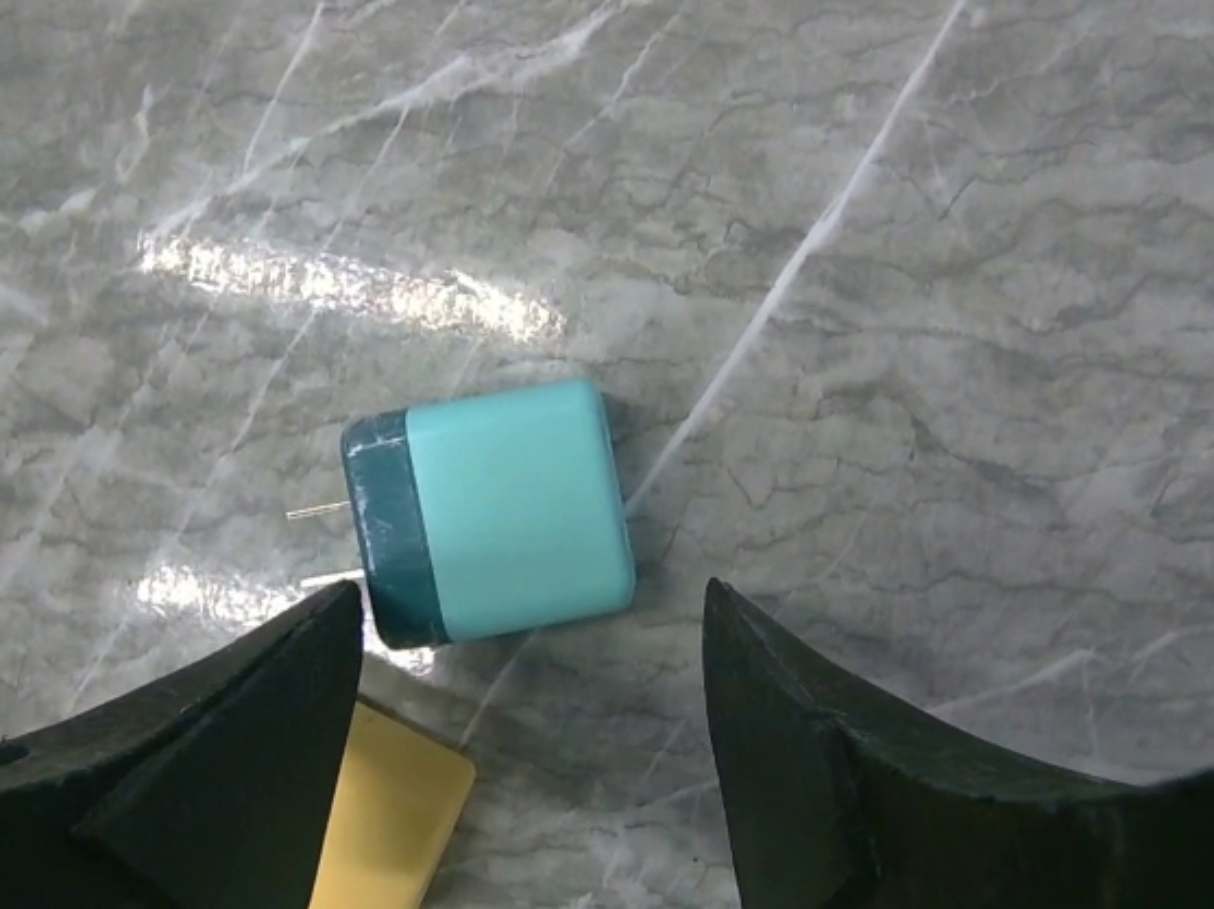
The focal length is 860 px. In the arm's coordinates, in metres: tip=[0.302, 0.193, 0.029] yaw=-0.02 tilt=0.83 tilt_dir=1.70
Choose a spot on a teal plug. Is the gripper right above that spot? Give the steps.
Teal plug: at (498, 511)
Going straight down, the gripper lands at: (525, 605)
Offset right in the picture ≈ -0.003 m
Offset up in the picture ≈ 0.017 m
Picture right, in the arm's axes = (cos(yaw), sin(yaw)) = (cos(-0.02), sin(-0.02)) = (1.000, -0.020)
Picture up, in the arm's axes = (-sin(yaw), cos(yaw)) = (0.020, 1.000)
Move = offset right * picture right + offset up * picture up = -0.003 * (1.000, -0.020) + 0.017 * (0.020, 1.000) = (-0.003, 0.017) m
Goal = tip + move = (0.302, 0.193) + (-0.003, 0.017) = (0.299, 0.210) m
Length of the move = sqrt((-0.003)^2 + 0.017^2) = 0.017 m
Lined up (within 0.02 m)? 0.017 < 0.02, so yes
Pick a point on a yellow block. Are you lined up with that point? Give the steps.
Yellow block: at (384, 835)
Going straight down, the gripper lands at: (525, 605)
Offset right in the picture ≈ -0.024 m
Offset up in the picture ≈ -0.040 m
Picture right, in the arm's axes = (cos(yaw), sin(yaw)) = (cos(-0.02), sin(-0.02)) = (1.000, -0.020)
Picture up, in the arm's axes = (-sin(yaw), cos(yaw)) = (0.020, 1.000)
Move = offset right * picture right + offset up * picture up = -0.024 * (1.000, -0.020) + (-0.040) * (0.020, 1.000) = (-0.025, -0.040) m
Goal = tip + move = (0.302, 0.193) + (-0.025, -0.040) = (0.277, 0.153) m
Length of the move = sqrt((-0.025)^2 + (-0.040)^2) = 0.047 m
Lined up (within 0.02 m)? 0.047 >= 0.02, so no
